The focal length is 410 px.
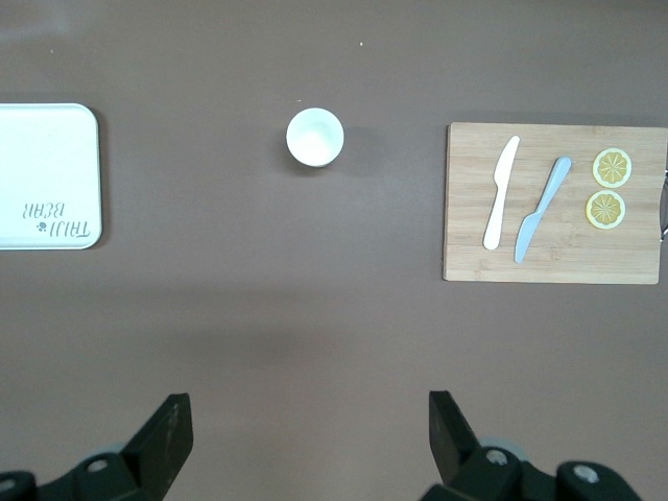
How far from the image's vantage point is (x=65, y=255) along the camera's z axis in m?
0.629

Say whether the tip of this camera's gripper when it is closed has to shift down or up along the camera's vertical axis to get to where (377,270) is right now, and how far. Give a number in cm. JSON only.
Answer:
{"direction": "up", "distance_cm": 3.1}

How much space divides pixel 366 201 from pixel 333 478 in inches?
17.57

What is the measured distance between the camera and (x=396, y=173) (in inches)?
24.45

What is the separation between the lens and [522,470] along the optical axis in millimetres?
100

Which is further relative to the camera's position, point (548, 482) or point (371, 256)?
point (371, 256)

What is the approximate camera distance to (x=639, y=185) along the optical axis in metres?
0.608

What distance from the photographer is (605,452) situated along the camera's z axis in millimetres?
644

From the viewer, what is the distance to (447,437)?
0.402ft

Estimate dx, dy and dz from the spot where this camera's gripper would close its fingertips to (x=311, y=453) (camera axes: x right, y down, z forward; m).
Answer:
(-0.029, 0.264, 0.481)

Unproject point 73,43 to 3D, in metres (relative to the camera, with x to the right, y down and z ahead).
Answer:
(-0.402, -0.319, 0.611)

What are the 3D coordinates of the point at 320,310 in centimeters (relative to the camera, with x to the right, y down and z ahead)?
(-2.4, 9.1, 63.3)

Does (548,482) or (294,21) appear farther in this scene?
(294,21)

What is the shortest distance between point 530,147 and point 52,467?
905 millimetres

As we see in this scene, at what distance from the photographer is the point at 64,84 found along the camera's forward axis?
615 millimetres

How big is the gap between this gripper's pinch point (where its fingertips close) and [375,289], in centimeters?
47.2

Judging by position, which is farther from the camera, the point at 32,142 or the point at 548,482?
the point at 32,142

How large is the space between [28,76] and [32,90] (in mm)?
21

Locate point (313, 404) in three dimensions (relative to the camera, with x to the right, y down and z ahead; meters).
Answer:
(-0.036, 0.242, 0.641)

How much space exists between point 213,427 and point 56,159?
48.6cm

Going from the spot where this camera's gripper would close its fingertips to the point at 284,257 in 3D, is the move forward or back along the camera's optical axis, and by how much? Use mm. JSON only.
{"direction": "forward", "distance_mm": 465}

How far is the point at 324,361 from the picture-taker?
637 mm

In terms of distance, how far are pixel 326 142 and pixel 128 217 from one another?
13.06 inches

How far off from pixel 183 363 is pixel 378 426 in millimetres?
326

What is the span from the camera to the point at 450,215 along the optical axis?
0.611 metres
